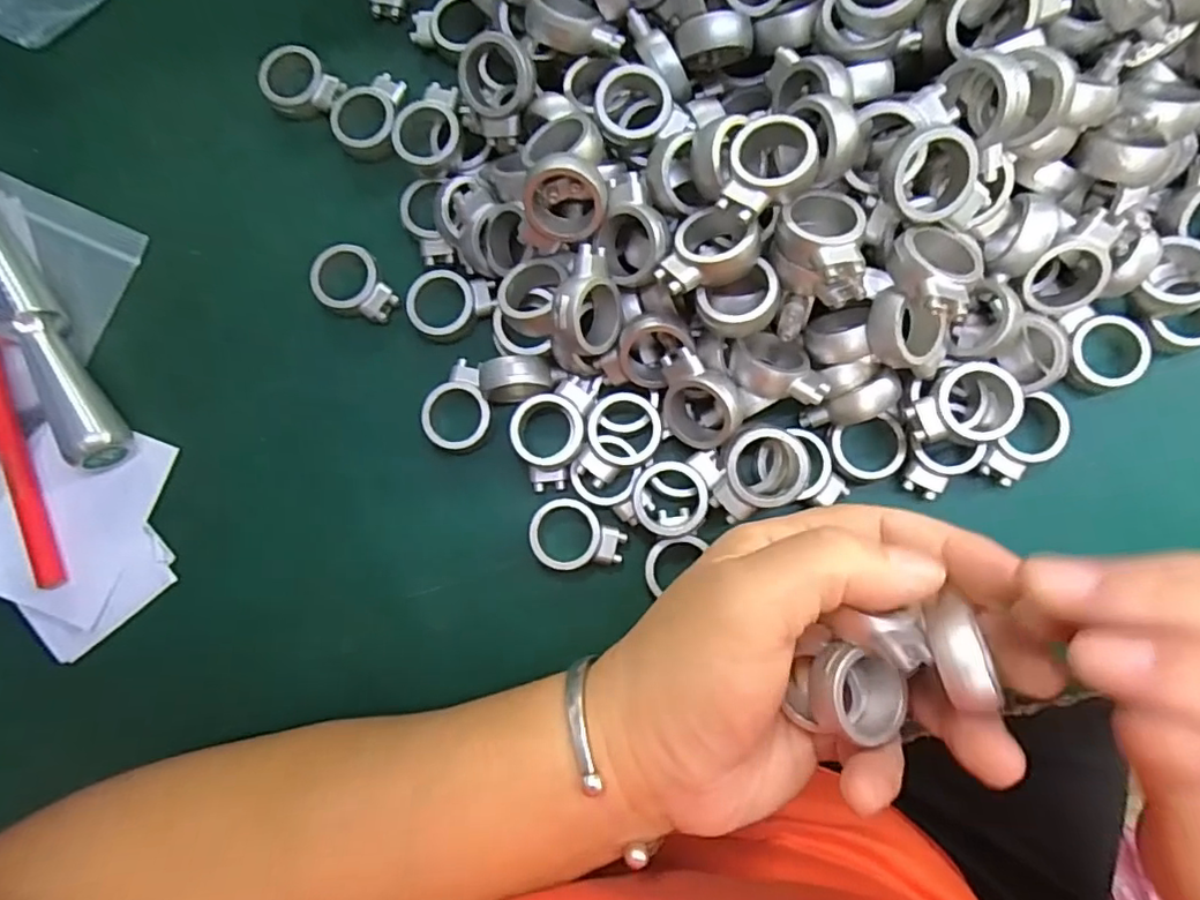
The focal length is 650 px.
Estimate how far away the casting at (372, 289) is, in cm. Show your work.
Opposite edges: (314, 295), (398, 296)
Real size ≈ 3.3 cm
Apparent size = √((398 − 314)² + (296 − 295)²) = 84 px
Distance from the camera = focal length × real size / apparent size = 650 × 3.3 / 84 = 25.5 cm
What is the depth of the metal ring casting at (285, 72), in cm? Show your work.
Opposite edges: (268, 53), (327, 112)
Real size ≈ 3.4 cm
Apparent size = √((327 − 268)² + (112 − 53)²) = 83 px
Distance from the camera = focal length × real size / apparent size = 650 × 3.4 / 83 = 26.6 cm
